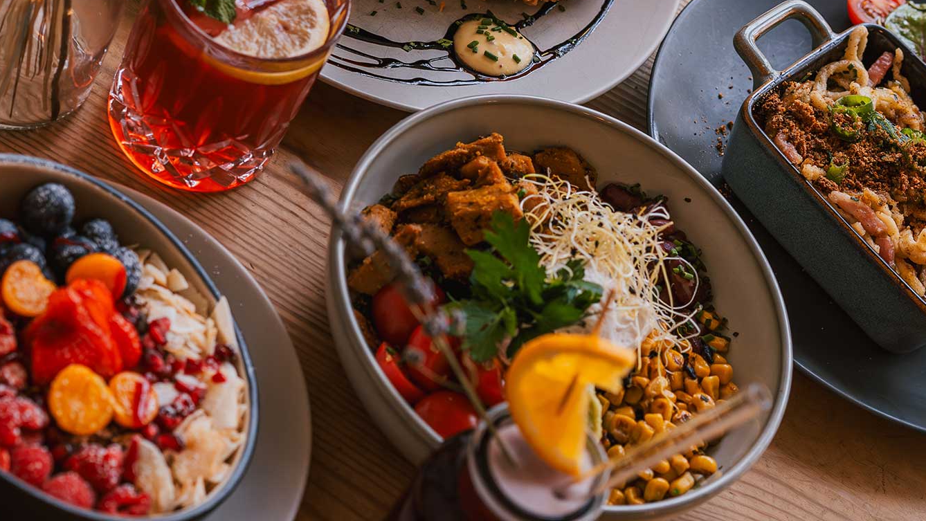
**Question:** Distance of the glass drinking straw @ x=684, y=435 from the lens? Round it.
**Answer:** 49 cm.

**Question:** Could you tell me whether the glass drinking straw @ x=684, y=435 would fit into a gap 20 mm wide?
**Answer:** Yes.

